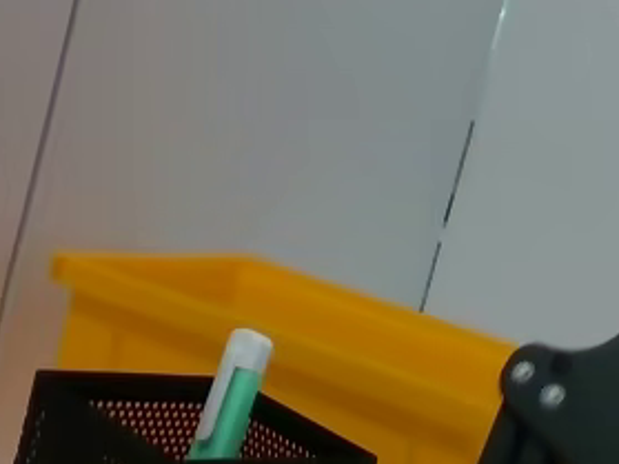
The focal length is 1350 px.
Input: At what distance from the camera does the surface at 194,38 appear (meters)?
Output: About 0.641m from the camera.
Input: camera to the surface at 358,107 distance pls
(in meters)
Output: It's roughly 0.788m from the lens.
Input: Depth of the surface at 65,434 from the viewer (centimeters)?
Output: Somewhere near 37.0cm.
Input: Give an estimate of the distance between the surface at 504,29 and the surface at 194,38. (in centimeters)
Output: Just about 33.5cm.
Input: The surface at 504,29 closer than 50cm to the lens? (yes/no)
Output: no
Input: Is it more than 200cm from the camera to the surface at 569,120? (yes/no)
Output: no
